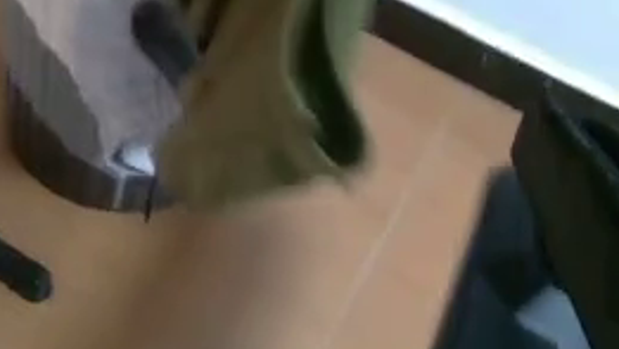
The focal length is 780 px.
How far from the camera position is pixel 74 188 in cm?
99.1

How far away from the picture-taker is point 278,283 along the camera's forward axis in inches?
41.69

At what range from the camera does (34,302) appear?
3.044ft

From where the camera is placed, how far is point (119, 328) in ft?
3.12

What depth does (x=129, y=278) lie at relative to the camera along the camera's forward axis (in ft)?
3.25

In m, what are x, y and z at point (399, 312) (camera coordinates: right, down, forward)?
(0.115, 0.187, 1.100)

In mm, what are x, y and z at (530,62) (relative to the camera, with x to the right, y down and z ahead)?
(337, -178, 1292)

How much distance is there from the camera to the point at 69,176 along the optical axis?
3.179ft

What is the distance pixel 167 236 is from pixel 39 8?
38.8 centimetres

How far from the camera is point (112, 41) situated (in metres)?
0.63

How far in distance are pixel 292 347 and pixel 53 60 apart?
478 millimetres

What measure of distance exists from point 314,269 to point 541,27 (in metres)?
0.52

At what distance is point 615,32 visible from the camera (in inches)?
47.60

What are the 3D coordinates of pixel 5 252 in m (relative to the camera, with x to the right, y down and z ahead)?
(-0.384, 0.099, 0.929)

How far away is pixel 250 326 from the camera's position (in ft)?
3.32
